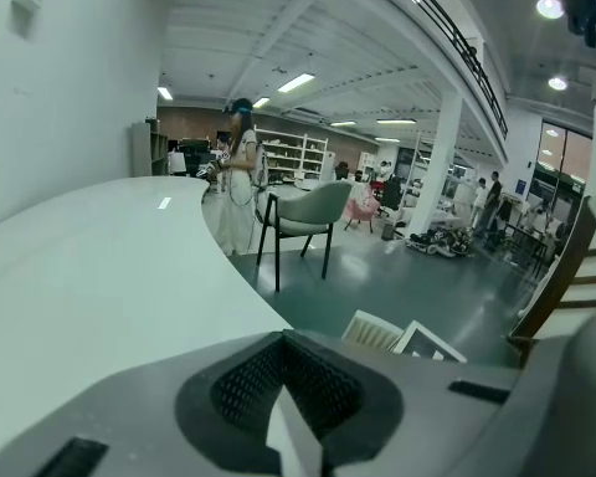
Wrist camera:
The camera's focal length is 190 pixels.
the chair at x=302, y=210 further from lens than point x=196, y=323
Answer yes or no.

Yes

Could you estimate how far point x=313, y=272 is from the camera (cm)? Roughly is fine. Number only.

155

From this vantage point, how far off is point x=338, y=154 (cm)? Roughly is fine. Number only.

510

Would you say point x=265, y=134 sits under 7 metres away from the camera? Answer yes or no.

Yes

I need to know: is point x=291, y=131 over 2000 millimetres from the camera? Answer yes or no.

Yes

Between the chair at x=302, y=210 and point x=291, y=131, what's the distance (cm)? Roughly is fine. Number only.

480

